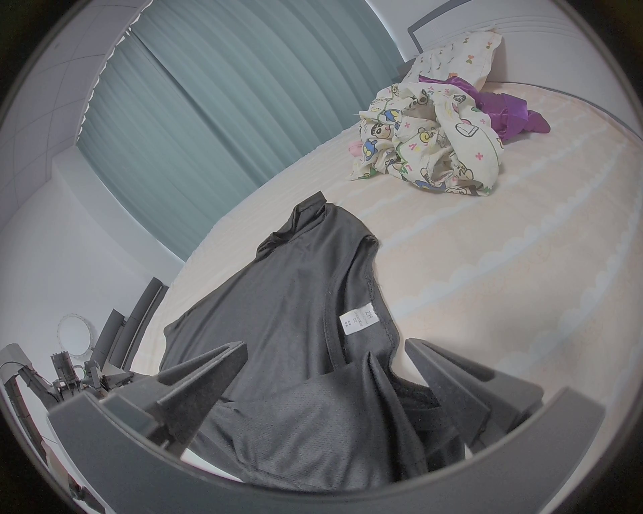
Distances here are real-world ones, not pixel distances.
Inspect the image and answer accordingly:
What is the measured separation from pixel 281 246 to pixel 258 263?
62 mm

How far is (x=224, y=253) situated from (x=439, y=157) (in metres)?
0.62

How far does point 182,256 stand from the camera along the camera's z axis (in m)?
2.08

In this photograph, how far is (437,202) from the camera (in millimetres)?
181

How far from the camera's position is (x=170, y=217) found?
5.379ft

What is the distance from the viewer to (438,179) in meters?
0.19

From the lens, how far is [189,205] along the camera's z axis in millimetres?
1596

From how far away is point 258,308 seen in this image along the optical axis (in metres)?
0.23

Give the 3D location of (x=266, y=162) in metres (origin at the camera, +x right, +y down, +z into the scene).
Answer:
(-0.479, -0.832, 1.378)

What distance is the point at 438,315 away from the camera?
11.3 centimetres

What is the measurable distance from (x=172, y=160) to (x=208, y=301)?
181.8 cm

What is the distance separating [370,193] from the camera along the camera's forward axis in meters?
0.28

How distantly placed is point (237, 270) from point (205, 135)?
5.156 ft

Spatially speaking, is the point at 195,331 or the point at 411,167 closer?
the point at 411,167

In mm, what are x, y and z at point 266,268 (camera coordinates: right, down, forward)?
(-97, 20, 299)

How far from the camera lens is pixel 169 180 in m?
1.36

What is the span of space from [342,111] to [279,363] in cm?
160.6

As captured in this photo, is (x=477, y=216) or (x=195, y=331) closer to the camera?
(x=477, y=216)

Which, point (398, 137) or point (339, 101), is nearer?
point (398, 137)

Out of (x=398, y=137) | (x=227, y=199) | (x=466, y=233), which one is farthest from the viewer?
(x=227, y=199)

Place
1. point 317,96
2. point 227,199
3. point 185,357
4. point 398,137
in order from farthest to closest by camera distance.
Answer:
point 227,199 > point 317,96 > point 185,357 > point 398,137

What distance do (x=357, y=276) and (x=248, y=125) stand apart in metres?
1.60

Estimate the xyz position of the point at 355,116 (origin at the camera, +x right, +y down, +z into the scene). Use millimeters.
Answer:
(281, -1132, 1157)
